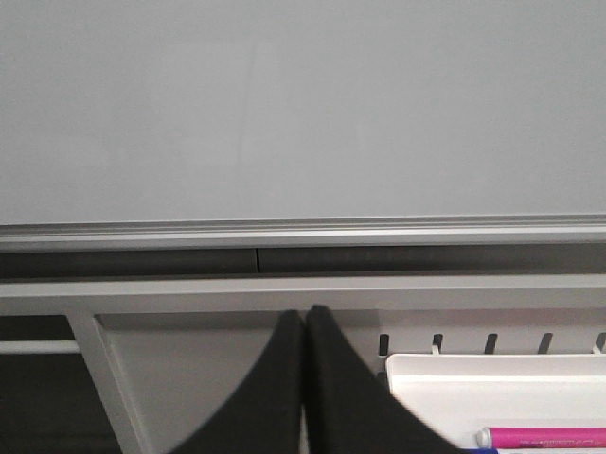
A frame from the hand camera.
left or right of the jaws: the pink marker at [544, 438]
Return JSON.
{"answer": "right"}
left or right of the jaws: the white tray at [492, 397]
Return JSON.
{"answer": "right"}
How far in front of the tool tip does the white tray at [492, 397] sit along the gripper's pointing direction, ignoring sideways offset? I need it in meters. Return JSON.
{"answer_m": 0.170}
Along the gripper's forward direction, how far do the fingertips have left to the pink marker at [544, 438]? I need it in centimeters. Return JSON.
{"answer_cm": 13.6}
